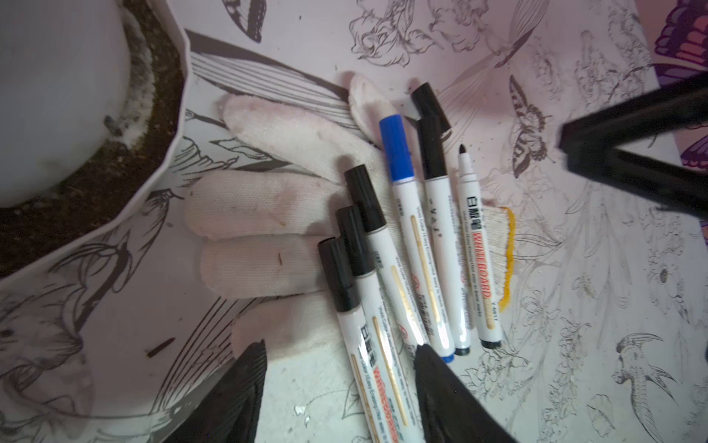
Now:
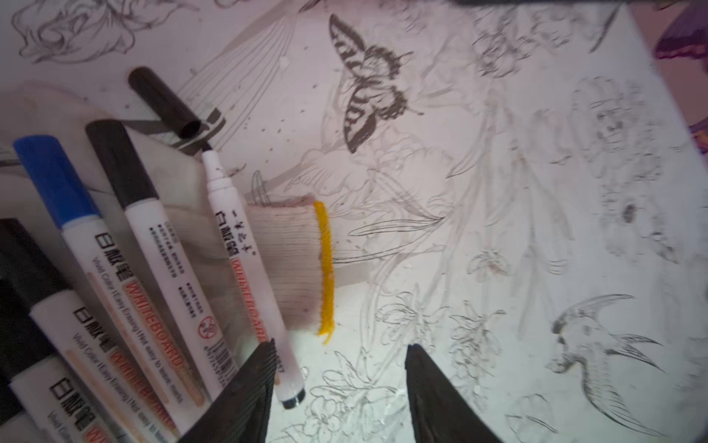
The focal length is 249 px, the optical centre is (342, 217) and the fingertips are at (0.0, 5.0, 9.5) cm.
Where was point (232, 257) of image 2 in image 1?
[475, 230]
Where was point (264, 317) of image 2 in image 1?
[489, 278]
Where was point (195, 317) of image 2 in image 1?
[460, 265]
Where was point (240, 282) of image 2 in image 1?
[477, 249]
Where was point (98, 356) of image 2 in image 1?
[404, 276]
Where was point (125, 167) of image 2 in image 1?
[436, 151]
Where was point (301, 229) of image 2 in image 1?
[498, 224]
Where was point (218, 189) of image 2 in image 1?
[472, 181]
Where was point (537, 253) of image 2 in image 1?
[611, 287]
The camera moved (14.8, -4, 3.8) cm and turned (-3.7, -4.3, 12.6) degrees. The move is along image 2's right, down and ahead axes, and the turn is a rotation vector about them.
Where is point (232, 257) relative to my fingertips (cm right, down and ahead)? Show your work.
Same point in image 1: (475, 230)
Lens distortion: small
With the camera's turn undone = (475, 230) rotated by (3.7, 4.3, -12.6) degrees = (498, 181)
Shift in x = 498 - 232 = 266 px
Pixels from centre = 498 - 342 = 156 px
Depth = (focal length · move right - pixels from centre · move ahead) / shift = (249 · 14.8 - 156 · 3.8) / 266 = (3685.2 - 592.8) / 266 = 3092.4 / 266 = 11.6 cm
Right of the camera = (x - centre x) · depth / focal length = (232 - 342) · 11.6 / 249 = -5.1 cm
Down from the camera = (y - centre y) · depth / focal length = (257 - 217) · 11.6 / 249 = 1.9 cm
From the fingertips = (right, down, depth) - fingertips = (-5.1, 1.9, 11.6) - (0.0, 5.0, 9.5) = (-5.1, -3.1, 2.1) cm
Would closing now pinch that exact spot? no
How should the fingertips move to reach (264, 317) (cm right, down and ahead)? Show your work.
Same point in image 1: (489, 278)
Lens distortion: small
With the camera's turn undone = (489, 278) rotated by (3.7, 4.3, -12.6) degrees = (522, 227)
Shift in x = 522 - 264 = 258 px
Pixels from centre = 522 - 342 = 180 px
Depth = (focal length · move right - pixels from centre · move ahead) / shift = (249 · 14.8 - 180 · 3.8) / 258 = (3685.2 - 684) / 258 = 3001.2 / 258 = 11.6 cm
Right of the camera ≈ -3.7 cm
Down from the camera ≈ 4.4 cm
From the fingertips = (right, down, depth) - fingertips = (-3.7, 4.4, 11.6) - (0.0, 5.0, 9.5) = (-3.7, -0.6, 2.1) cm
Would closing now pinch that exact spot? no
